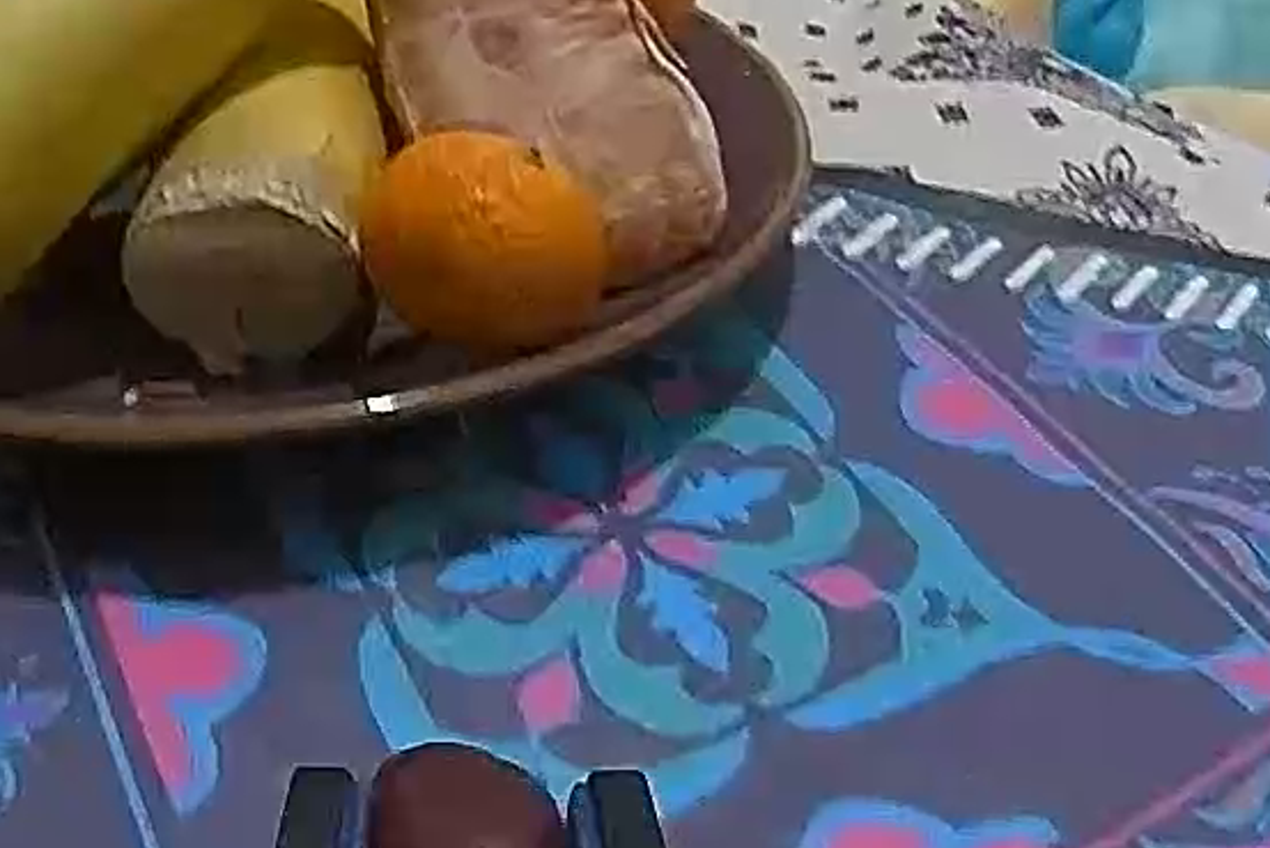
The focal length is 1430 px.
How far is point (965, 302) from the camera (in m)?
0.233
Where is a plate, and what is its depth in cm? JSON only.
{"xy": [63, 368], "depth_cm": 20.6}
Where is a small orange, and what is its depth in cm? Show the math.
Location: (485, 242)
Edge pixels: (361, 240), (605, 240)
Span in pixels = 605 - 361 = 244 px
Physical span ≈ 3.2 cm
Distance from the camera = focal length × physical span / span in pixels = 1430 × 3.2 / 244 = 18.8 cm
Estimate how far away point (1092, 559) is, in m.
0.185
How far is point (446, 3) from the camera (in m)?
0.208
